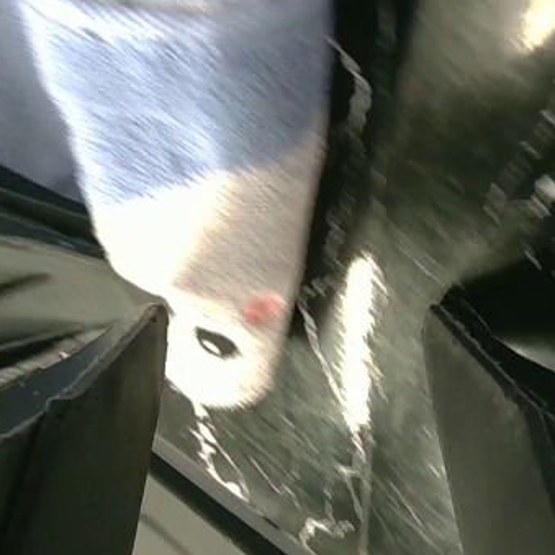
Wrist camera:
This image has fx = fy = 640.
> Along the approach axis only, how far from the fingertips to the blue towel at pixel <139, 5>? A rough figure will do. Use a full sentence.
Moving straight along its axis, the tool tip reaches the level of the blue towel at pixel <139, 5> after 0.02 m.
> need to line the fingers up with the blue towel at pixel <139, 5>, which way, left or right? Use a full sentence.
With the gripper as reference, the blue towel at pixel <139, 5> sits to the left.
